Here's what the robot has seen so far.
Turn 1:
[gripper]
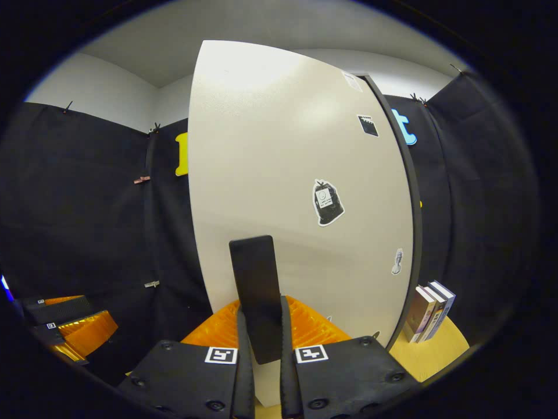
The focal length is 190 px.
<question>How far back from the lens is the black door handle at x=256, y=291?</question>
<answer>Its depth is about 12 centimetres.</answer>
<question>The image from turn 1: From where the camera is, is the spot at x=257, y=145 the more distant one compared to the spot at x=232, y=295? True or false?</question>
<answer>true</answer>
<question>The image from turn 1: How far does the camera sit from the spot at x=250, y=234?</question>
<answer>I'd estimate 15 centimetres.</answer>
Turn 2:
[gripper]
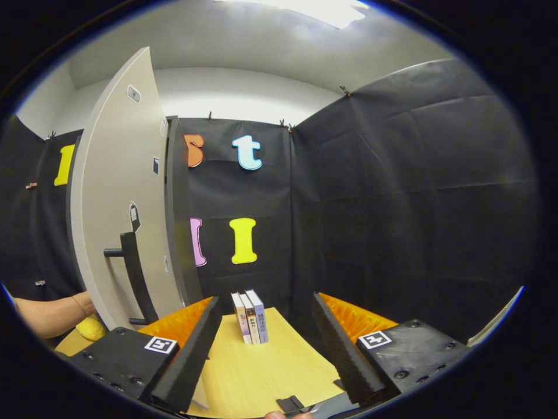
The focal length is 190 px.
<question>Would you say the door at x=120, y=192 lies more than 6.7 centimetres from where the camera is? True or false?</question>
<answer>true</answer>
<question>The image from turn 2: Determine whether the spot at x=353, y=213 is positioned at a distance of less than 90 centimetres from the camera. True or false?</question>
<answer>true</answer>
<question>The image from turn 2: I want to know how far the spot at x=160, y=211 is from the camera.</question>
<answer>The camera is 35 centimetres from the spot at x=160, y=211.</answer>
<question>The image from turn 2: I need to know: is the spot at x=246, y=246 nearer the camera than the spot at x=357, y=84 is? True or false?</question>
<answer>true</answer>
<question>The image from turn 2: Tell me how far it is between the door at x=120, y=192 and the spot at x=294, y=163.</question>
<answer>About 102 centimetres.</answer>
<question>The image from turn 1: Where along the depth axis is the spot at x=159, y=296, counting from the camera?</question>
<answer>It's about 78 centimetres away.</answer>
